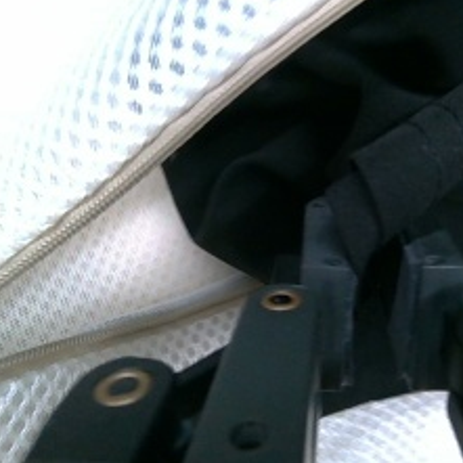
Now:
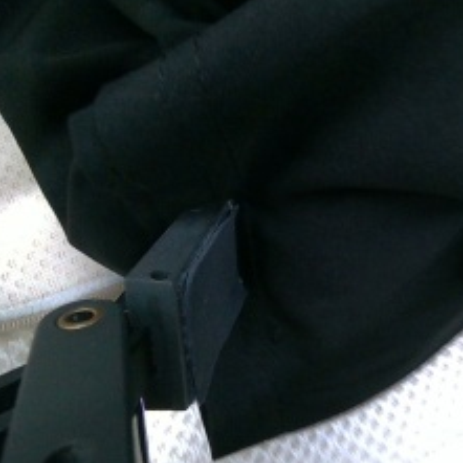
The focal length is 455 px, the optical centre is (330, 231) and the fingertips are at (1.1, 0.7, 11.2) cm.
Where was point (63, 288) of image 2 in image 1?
[188, 289]
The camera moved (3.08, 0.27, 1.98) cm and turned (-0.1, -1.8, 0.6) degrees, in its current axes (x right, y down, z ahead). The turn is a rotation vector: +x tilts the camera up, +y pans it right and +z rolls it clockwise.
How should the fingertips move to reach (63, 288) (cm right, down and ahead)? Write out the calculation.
Same point in image 1: (188, 289)
Lens distortion: small
With the camera's turn undone = (188, 289) rotated by (0.1, 1.8, -0.6) degrees = (204, 289)
Shift in x = 204 - 63 = 141 px
Pixels from centre = 204 - 330 = -126 px
Depth = (focal length * move right - pixels from centre * move ahead) / shift = (455 * 3.08 - (-126) * 1.98) / 141 = (1401.4 - (-249.48)) / 141 = 1650.88 / 141 = 11.7 cm
Right of the camera = (x - centre x) * depth / focal length = (63 - 330) * 11.7 / 455 = -6.9 cm
Down from the camera = (y - centre y) * depth / focal length = (288 - 231) * 11.7 / 455 = 1.5 cm
From the fingertips = (right, down, depth) - fingertips = (-6.9, 1.5, 11.7) - (1.1, 0.7, 11.2) = (-8.0, 0.8, 0.5) cm
Between the fingers? no
